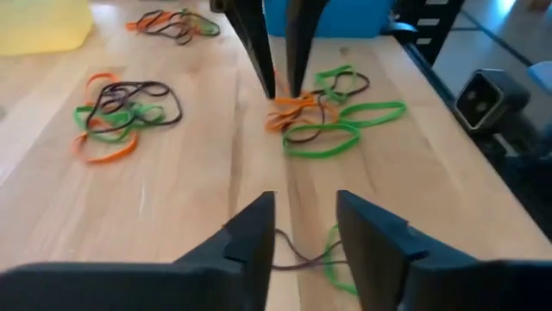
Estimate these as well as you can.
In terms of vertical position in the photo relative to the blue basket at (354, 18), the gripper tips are further down.
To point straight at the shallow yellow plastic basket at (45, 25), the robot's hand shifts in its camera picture up.
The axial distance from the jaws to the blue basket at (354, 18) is 33.8 centimetres.
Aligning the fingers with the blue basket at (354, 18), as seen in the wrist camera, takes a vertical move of 10.7 centimetres up.
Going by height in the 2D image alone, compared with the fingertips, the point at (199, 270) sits lower.
